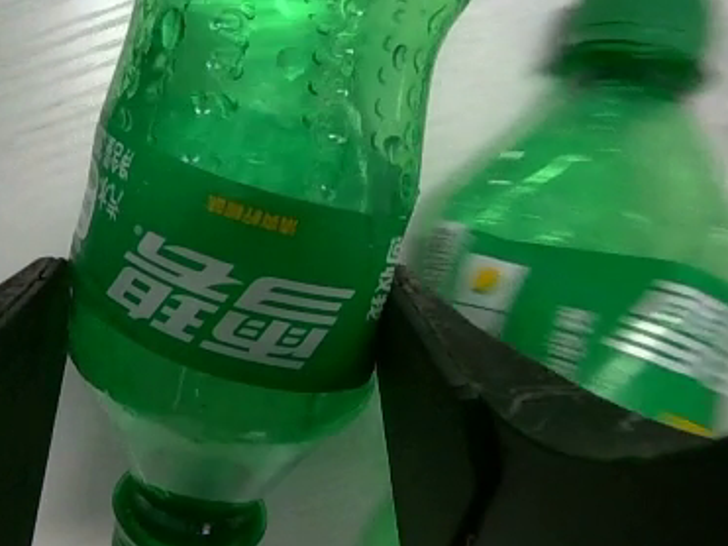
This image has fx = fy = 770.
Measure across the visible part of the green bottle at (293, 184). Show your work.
Physical size ≈ 5.2 cm
Opposite edges: (95, 144), (411, 208)
Size in the image = √((411 − 95)² + (208 − 144)²) = 322 px
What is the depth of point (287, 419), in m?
0.12
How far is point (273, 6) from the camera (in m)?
0.11
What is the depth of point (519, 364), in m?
0.09
